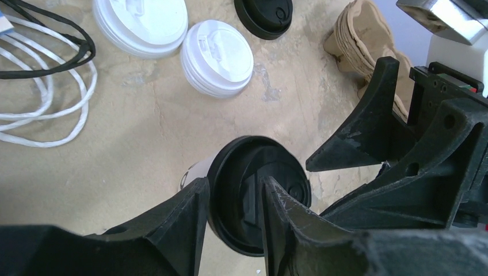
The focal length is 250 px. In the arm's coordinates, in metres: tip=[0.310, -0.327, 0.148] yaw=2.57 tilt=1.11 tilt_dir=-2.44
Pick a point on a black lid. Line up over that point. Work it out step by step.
Black lid: pixel (265, 14)
Spot straight below the gripper: (226, 182)
Offset right in the image ≈ 0.093 m
Offset up in the image ≈ 0.218 m
Image right, in the arm's axes = (cos(yaw), sin(yaw)) = (cos(2.57), sin(2.57)) = (-0.841, 0.541)
Image up, in the arm's axes = (-sin(yaw), cos(yaw)) = (-0.541, -0.841)
Move = offset right * image right + offset up * image up = 0.093 * (-0.841, 0.541) + 0.218 * (-0.541, -0.841) = (-0.196, -0.133) m
Goal = tip + move = (0.310, -0.327) + (-0.196, -0.133) = (0.114, -0.460) m
Length of the move = sqrt((-0.196)^2 + (-0.133)^2) = 0.237 m
Lined up before the move (within 0.02 m)? 0.237 >= 0.02, so no
